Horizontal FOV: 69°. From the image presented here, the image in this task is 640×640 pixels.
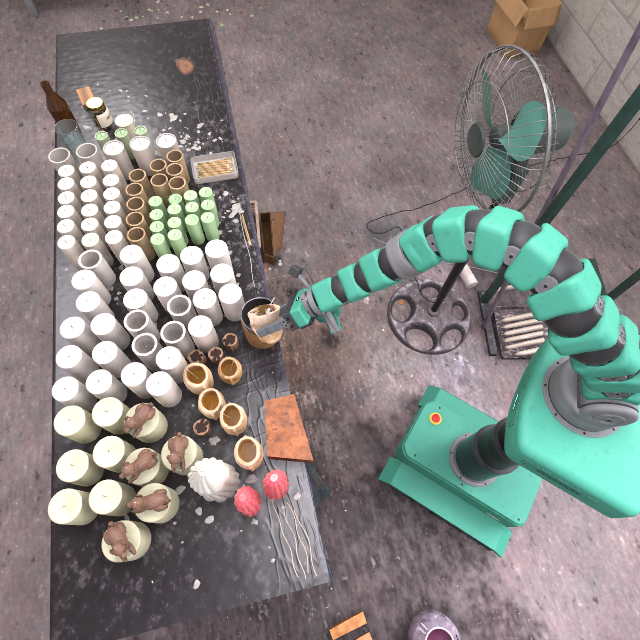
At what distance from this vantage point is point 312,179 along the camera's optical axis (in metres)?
2.619

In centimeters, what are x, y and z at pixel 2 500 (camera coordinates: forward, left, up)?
(185.2, 127.1, -72.2)

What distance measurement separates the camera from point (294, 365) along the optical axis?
7.018 feet

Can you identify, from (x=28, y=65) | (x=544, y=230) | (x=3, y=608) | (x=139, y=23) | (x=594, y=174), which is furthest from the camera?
(x=139, y=23)

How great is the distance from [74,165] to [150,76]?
1.808 ft

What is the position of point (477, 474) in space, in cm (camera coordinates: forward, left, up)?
(161.5, -55.0, -53.9)

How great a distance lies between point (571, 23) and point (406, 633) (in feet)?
11.801

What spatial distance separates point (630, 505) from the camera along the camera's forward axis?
934 mm

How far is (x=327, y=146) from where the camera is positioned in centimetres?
273.1

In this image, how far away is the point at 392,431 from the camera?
202.4 centimetres

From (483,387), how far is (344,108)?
74.19 inches

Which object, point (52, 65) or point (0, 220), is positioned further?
point (52, 65)

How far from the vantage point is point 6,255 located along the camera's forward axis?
2.337 m

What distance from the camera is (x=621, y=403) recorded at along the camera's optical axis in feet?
2.899

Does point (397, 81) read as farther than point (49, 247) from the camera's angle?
Yes

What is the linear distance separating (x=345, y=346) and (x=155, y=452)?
48.57 inches

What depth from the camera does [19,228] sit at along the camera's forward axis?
7.903ft

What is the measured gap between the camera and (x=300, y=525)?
1.120 metres

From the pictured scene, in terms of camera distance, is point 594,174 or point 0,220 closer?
point 0,220

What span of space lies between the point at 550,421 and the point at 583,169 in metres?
0.896

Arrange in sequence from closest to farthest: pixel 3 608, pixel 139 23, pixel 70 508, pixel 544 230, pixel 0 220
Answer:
pixel 544 230
pixel 70 508
pixel 3 608
pixel 0 220
pixel 139 23

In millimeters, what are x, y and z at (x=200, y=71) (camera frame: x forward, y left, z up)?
(1799, 465, 966)

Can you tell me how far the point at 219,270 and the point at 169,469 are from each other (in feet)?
1.755
